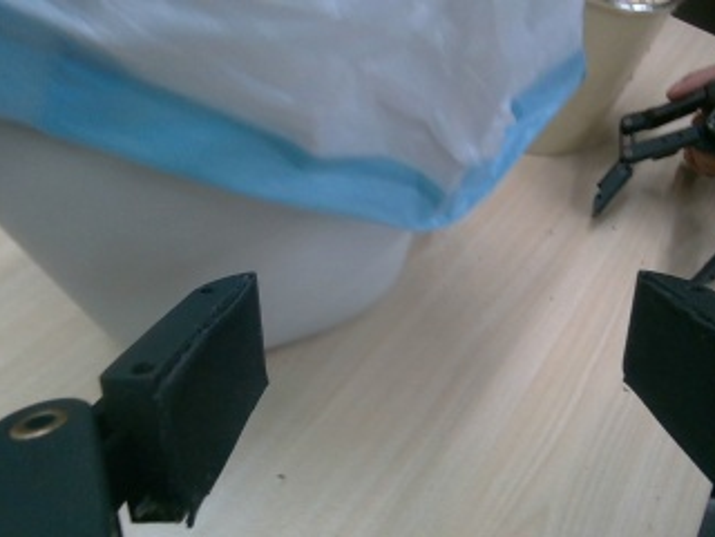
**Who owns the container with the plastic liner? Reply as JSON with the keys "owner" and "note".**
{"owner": null, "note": "The photo can't show who owns it."}

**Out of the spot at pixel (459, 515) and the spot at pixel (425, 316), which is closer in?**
The spot at pixel (459, 515)

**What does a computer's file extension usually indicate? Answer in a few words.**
The file's type or format

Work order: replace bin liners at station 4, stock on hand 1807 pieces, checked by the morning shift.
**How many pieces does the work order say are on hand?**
1807 pieces

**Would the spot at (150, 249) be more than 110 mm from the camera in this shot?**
Yep

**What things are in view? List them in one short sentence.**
There is a white container with a blue-edged liner, a beige container, black gripper jaws, another black jointed tool and part of a hand on a wood-look surface.

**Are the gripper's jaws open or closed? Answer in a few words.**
They are open.

